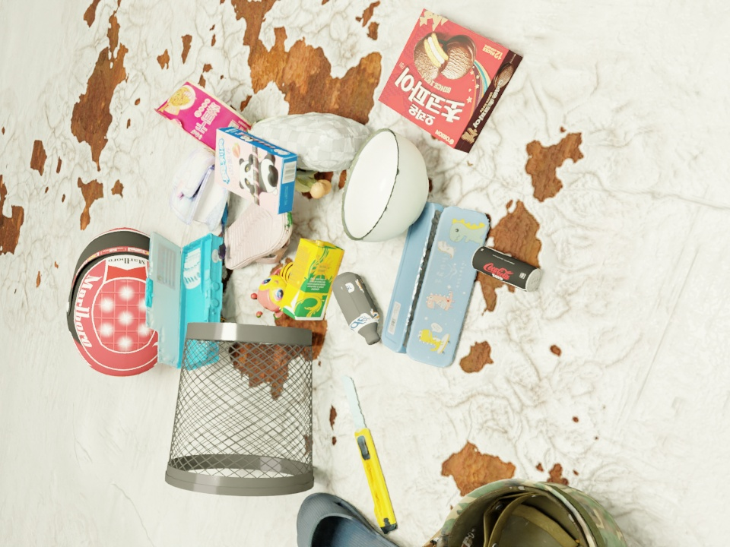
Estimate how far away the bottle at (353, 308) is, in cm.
99.4
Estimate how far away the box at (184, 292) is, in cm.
117.2
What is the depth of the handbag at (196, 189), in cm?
122.7
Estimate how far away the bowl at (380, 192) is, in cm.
93.1
